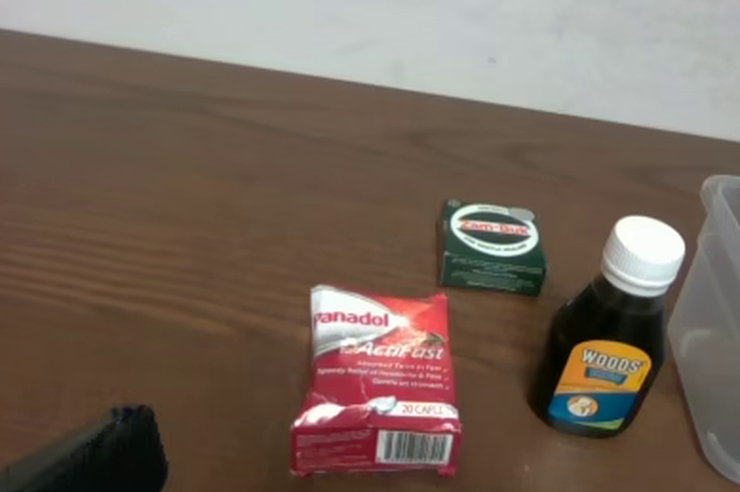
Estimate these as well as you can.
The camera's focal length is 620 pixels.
Prompt: Which edge of the bottle at column 602, row 358, right or left as the camera sees it, should a person grab to hold it at the end farthest from the gripper?
Response: right

Prompt: A caption banner slides in from one edge of the photo. From which edge, top or bottom, must it come to cover the white cap at column 645, row 249 before the bottle at column 602, row 358?
Response: top

Prompt: Which half of the photo could be discarded by mistake without losing the small green box at column 493, row 257, left or right?
Response: left

